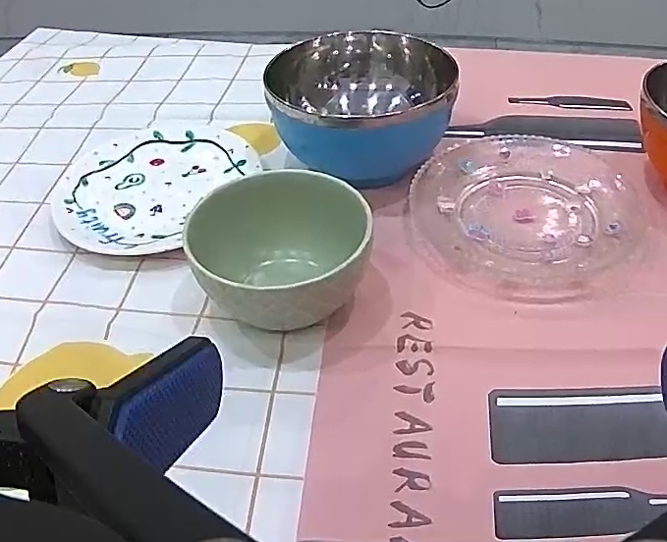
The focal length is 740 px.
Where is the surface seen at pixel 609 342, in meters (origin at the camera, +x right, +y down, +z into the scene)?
(0.142, 0.040, 0.363)

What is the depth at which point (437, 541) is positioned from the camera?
0.288 meters

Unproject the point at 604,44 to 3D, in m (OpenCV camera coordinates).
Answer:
(0.610, -0.508, 1.523)

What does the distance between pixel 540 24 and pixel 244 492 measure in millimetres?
1453

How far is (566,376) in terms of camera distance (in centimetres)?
34.8

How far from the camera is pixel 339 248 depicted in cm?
39.8

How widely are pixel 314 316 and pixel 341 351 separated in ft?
0.075

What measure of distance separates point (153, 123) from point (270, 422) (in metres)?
0.305

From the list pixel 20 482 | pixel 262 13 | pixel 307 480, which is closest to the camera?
pixel 20 482

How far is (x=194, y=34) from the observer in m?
1.655

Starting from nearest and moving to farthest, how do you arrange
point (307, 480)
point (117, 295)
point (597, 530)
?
point (597, 530), point (307, 480), point (117, 295)

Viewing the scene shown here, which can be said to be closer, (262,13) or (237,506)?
(237,506)

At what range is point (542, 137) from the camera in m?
0.507

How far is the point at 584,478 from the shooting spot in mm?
304

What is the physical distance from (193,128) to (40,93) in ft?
0.578

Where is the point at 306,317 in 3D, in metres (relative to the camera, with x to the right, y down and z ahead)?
(-0.013, 0.023, 0.366)

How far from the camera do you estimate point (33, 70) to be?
0.652 meters

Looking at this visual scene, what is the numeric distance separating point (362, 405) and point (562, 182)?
0.724 feet

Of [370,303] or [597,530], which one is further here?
[370,303]

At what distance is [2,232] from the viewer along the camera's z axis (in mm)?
462

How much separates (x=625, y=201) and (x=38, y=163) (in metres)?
0.422

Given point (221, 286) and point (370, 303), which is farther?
point (370, 303)

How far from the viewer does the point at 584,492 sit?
29.9cm
